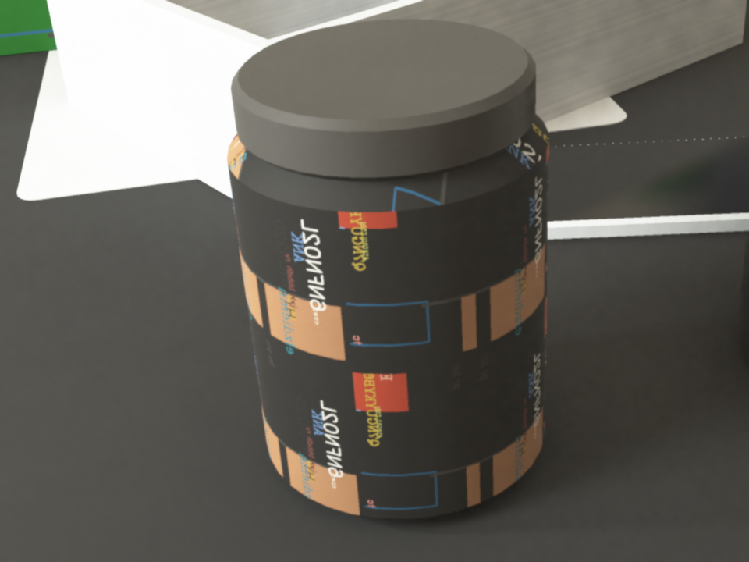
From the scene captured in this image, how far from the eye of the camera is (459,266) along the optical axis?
0.27m

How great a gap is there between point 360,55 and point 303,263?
57mm

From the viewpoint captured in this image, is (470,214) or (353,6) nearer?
(470,214)

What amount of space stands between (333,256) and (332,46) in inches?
2.46

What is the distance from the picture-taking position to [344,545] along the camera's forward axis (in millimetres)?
300

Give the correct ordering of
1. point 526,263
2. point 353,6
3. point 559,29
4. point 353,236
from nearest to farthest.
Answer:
point 353,236, point 526,263, point 559,29, point 353,6

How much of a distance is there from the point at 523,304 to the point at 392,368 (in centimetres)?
3.7

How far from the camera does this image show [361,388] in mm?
279

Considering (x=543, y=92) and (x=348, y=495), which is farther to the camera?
(x=543, y=92)

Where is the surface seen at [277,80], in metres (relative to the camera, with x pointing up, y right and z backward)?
(0.048, -0.023, -0.273)

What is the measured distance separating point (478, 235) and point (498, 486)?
3.07 inches

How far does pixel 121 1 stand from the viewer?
503 millimetres

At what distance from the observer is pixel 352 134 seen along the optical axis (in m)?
0.25

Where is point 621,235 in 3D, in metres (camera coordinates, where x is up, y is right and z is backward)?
(0.017, 0.094, -0.433)

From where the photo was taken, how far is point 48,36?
674mm

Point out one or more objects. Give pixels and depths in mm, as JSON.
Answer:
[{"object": "jar", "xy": [395, 261], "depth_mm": 260}]

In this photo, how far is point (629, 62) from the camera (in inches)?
22.00

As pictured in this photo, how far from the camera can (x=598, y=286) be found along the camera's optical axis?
0.41m
